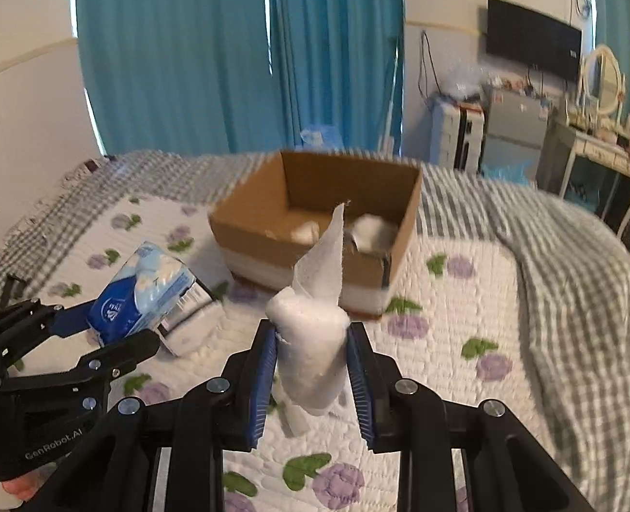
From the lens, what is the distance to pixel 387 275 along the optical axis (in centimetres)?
28.5

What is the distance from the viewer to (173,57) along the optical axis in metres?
1.038

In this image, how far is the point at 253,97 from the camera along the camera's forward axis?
5.720 feet

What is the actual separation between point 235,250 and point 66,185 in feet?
2.544

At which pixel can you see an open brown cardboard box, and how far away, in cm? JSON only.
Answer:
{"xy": [262, 242], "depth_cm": 31.6}

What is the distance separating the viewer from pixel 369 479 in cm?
20.8

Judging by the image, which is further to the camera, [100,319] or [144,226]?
[144,226]

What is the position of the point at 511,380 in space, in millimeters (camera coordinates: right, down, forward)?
(220, 139, 259)

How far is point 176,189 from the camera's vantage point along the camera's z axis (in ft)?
2.019

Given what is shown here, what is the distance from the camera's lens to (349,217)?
48.1cm

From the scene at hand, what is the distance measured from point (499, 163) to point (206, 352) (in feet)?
5.975

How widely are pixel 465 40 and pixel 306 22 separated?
112.6 cm

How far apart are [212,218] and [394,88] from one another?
2.008 m

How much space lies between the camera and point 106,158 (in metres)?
0.819

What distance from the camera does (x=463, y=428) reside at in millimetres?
62

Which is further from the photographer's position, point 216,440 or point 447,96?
point 447,96

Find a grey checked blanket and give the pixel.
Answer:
(591, 294)

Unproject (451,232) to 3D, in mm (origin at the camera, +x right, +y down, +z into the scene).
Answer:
(220, -37, 444)

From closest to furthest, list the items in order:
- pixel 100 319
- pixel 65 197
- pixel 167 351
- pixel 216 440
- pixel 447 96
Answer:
pixel 216 440 < pixel 100 319 < pixel 167 351 < pixel 65 197 < pixel 447 96
